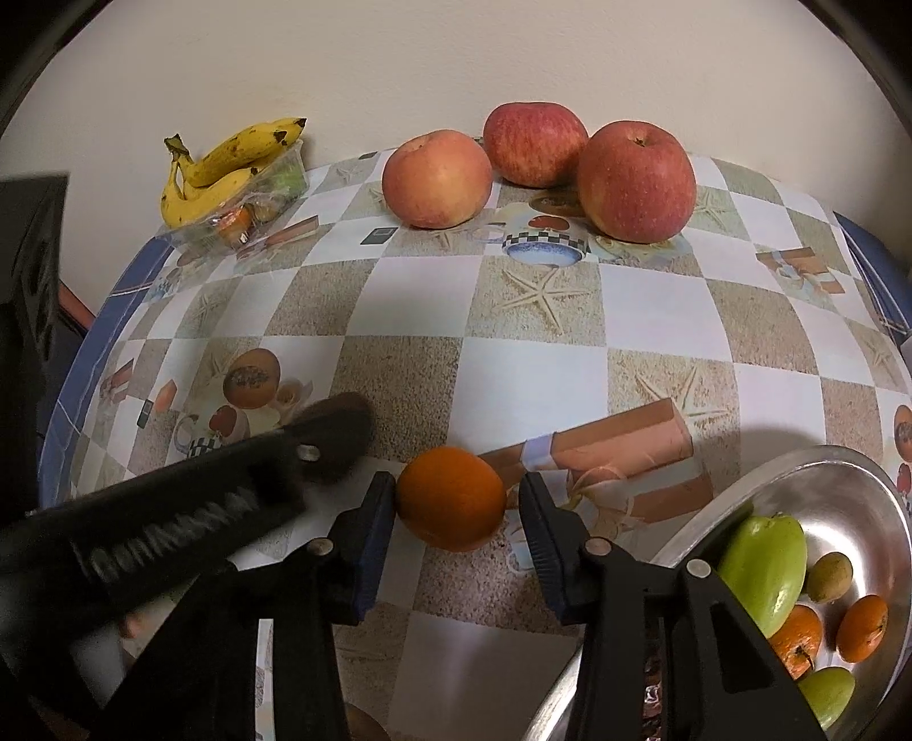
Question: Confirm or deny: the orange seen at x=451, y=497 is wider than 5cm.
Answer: No

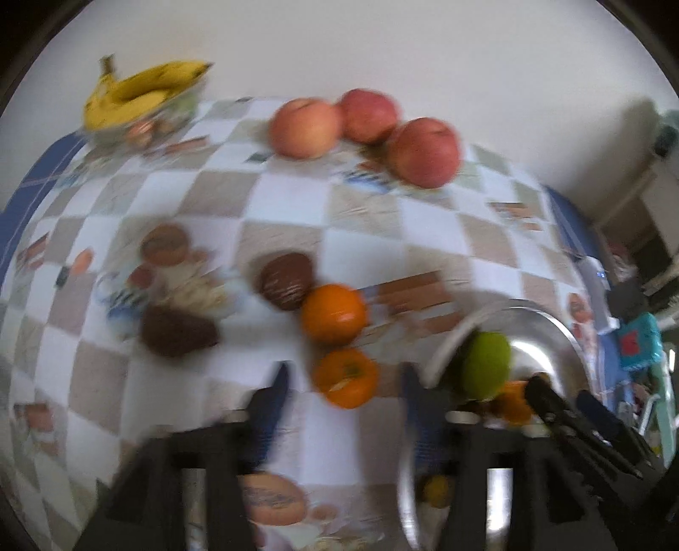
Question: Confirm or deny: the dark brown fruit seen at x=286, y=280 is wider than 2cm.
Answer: Yes

